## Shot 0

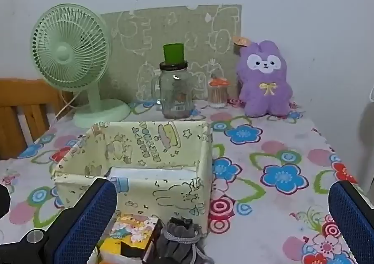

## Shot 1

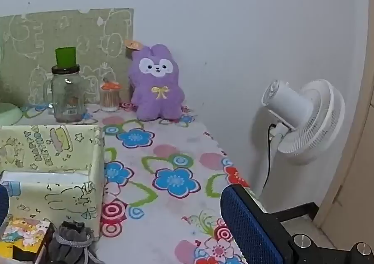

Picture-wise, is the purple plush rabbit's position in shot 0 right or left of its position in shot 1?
Right
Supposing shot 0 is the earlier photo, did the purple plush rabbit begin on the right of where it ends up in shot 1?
Yes
